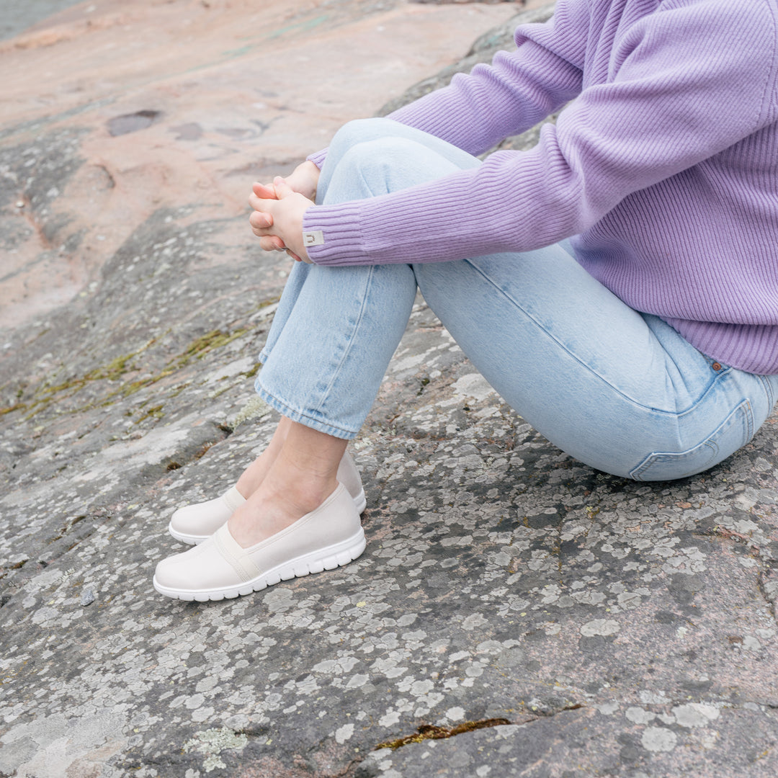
As the crow flies, the surface at 745,272 to the jeans pocket at 701,451 is 0.2 m.
The direct distance between the ribbed sweater cuff at 336,233 and the denim hem at 303,416 works out to 0.2 m.
In this image, the depth of the ribbed rubber outsole at 278,573 is roughly 1.5 m.
The camera's distance to the denim hem at 303,416 comes out to 1.4 m.
The depth at the slip-on shoe at 266,556 is 1.5 m.
Measured in 3D, the distance from the surface at 333,246 to the slip-on shoe at 266,556 is 0.4 m.
The jeans pocket at 701,451 is at a depth of 1.4 m.
The camera sees the ribbed sweater cuff at 336,233 at a depth of 1.4 m.
